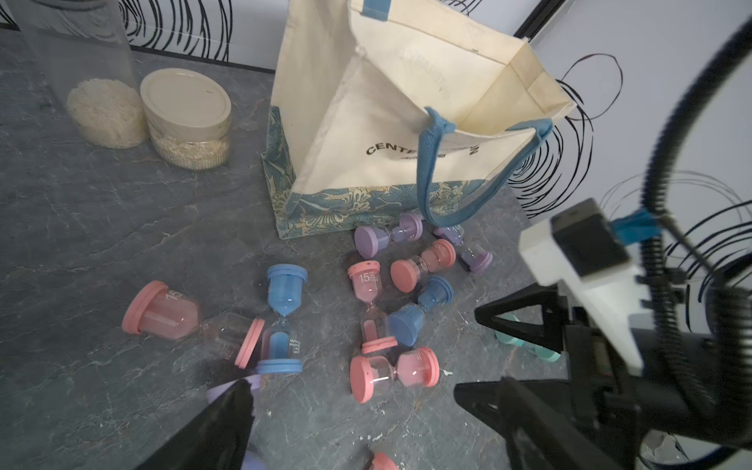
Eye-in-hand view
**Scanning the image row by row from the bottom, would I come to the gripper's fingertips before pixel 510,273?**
Yes

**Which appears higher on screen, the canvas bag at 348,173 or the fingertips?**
The canvas bag at 348,173

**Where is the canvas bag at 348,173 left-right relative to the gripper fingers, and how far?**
2.6 centimeters to the left

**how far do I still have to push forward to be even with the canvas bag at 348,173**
Approximately 21.0 centimeters

